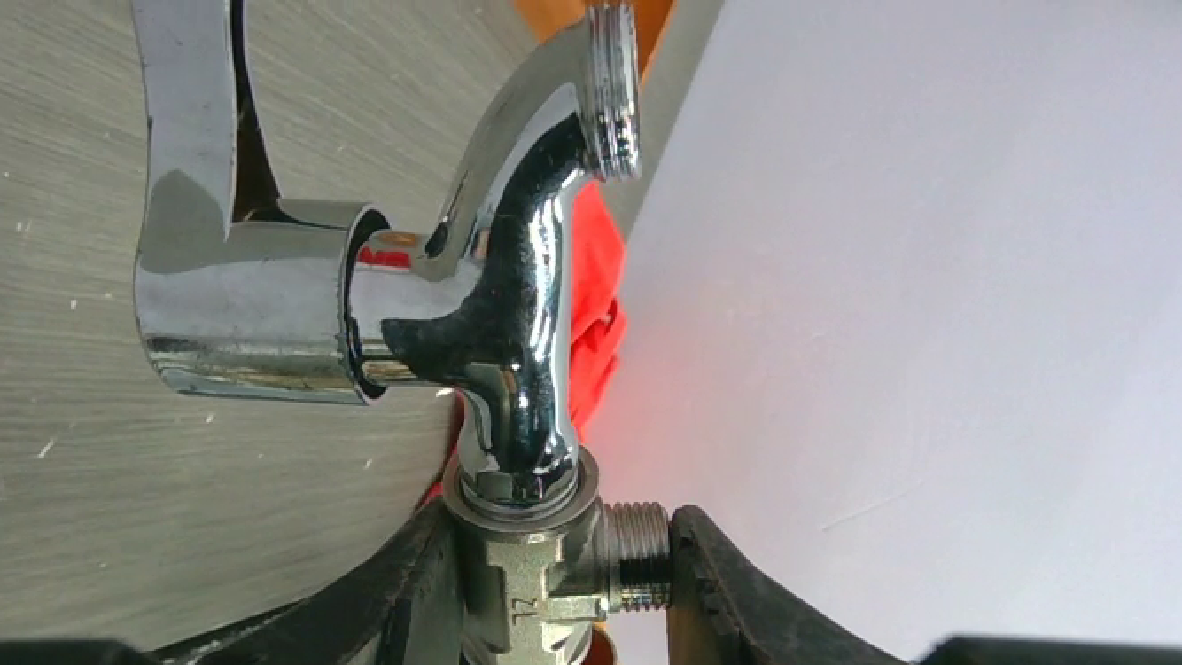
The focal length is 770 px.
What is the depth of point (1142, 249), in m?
0.692
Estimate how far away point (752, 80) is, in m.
0.790
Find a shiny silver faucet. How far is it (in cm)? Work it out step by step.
Location: (307, 305)
Edges: (144, 345), (570, 342)
Span in pixels = √((570 - 144)² + (345 - 342)²) = 426 px
Actual span ≈ 5.7 cm
Distance = focal length · actual span / span in pixels = 770 · 5.7 / 426 = 10.3 cm
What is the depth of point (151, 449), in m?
0.333
